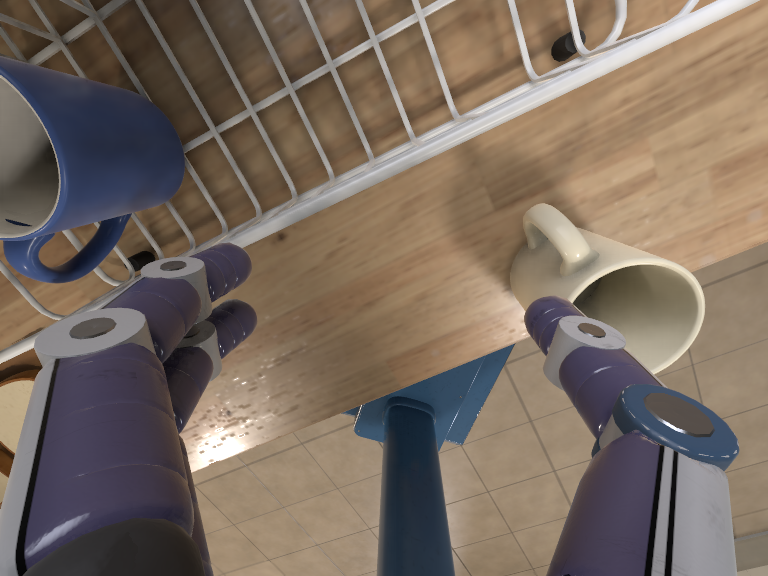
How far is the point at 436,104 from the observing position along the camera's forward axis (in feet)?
0.78

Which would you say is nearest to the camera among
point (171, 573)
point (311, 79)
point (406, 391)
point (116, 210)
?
point (171, 573)

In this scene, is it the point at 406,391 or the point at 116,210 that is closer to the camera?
the point at 116,210

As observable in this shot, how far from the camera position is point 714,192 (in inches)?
9.86

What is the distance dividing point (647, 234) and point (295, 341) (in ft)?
1.01

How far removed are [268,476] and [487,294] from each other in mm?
1793

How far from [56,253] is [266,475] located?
5.596ft

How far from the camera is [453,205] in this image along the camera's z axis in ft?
0.86

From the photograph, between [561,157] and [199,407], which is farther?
[199,407]

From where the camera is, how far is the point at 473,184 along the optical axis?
25.5 centimetres

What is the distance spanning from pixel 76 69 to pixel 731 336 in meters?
1.89

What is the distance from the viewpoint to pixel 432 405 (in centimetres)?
113.0

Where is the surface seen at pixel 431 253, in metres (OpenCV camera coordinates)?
(0.039, -0.028, 0.277)

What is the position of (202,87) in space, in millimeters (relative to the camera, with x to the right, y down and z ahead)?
(-128, -142, 239)

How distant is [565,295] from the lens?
0.619ft

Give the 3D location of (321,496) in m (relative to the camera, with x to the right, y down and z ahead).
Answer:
(-0.317, 1.057, 1.709)

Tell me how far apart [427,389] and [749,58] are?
39.99 inches

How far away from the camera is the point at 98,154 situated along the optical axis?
0.532 ft

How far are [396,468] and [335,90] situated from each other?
0.88 meters

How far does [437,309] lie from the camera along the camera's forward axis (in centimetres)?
29.5

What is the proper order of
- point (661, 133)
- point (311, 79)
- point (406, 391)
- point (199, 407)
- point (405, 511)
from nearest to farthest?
point (311, 79) → point (661, 133) → point (199, 407) → point (405, 511) → point (406, 391)

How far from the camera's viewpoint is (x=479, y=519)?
5.656 feet
